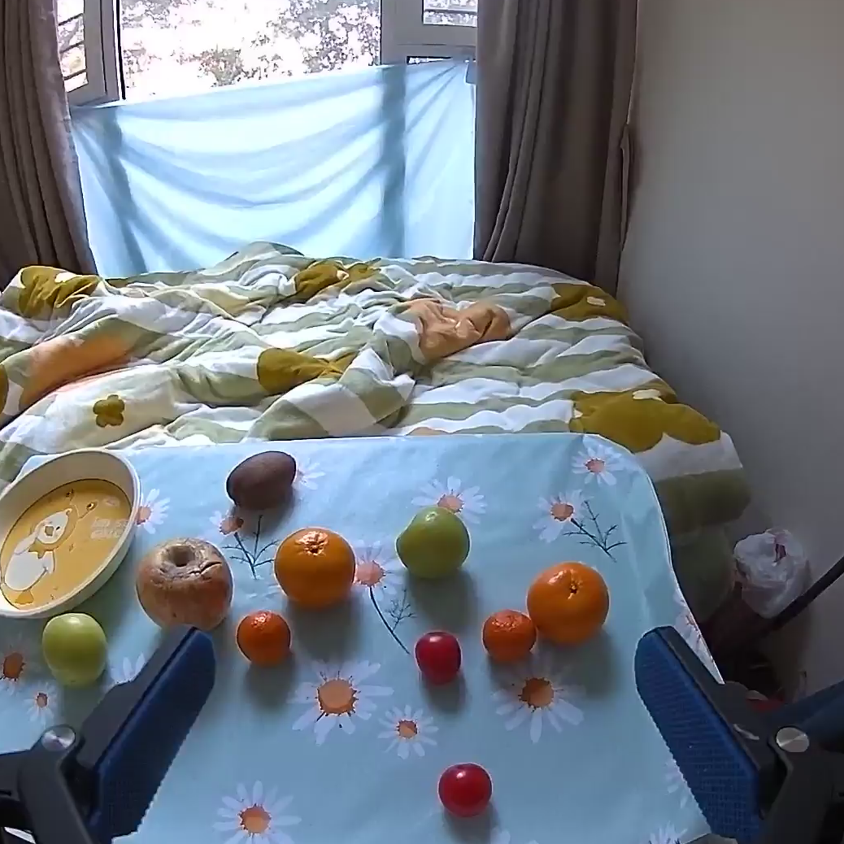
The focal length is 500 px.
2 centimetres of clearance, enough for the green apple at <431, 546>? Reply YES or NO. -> NO
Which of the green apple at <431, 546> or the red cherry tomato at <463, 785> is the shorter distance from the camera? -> the red cherry tomato
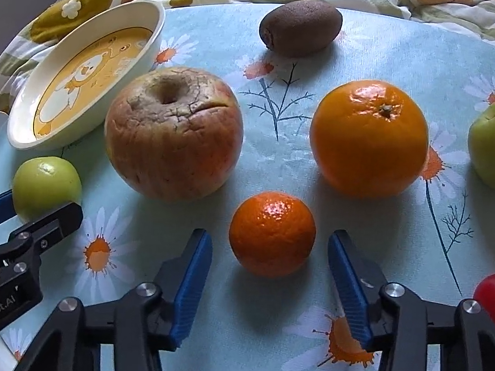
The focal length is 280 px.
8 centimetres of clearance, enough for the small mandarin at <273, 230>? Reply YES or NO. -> YES
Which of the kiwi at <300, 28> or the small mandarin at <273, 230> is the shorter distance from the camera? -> the small mandarin
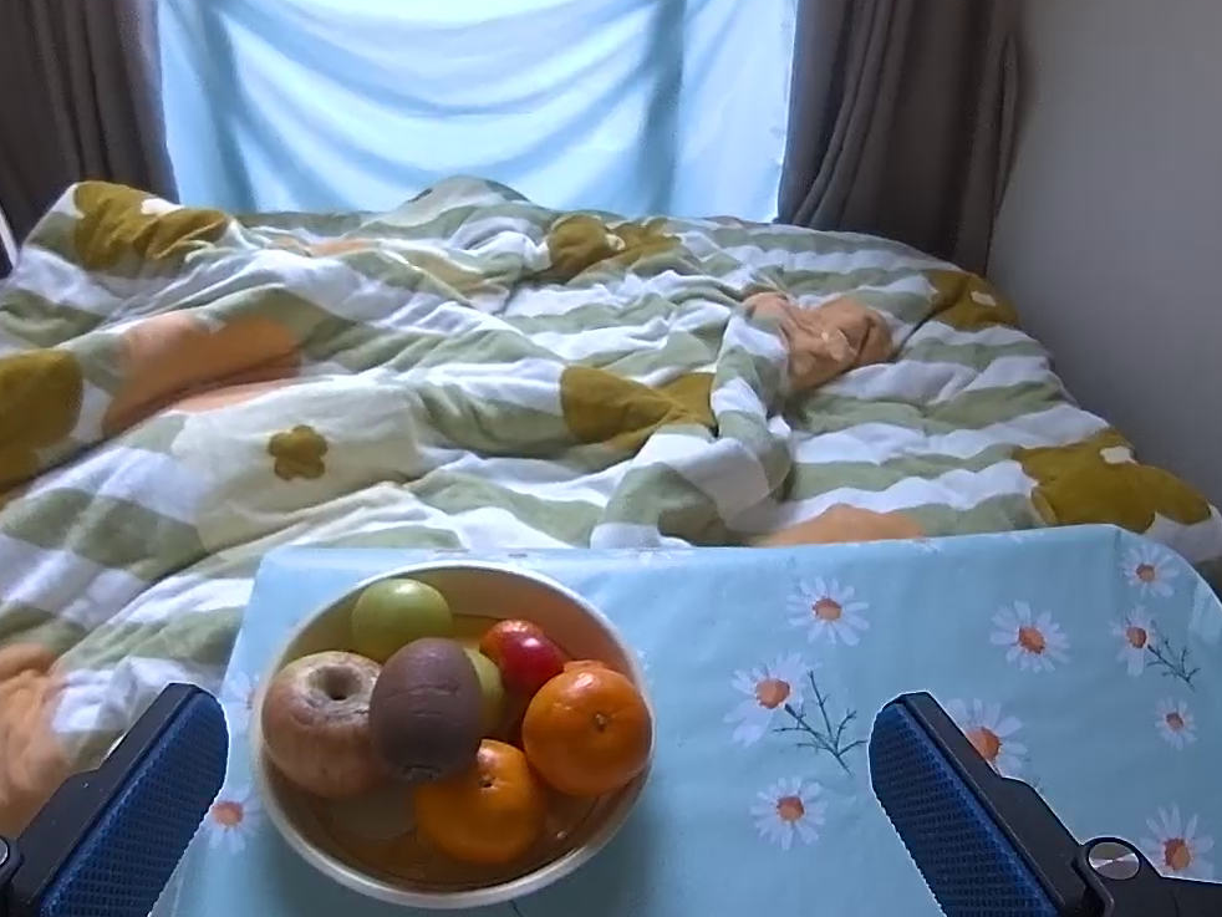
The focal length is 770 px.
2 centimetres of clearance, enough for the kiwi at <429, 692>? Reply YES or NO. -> NO
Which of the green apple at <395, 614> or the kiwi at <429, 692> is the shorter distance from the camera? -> the kiwi
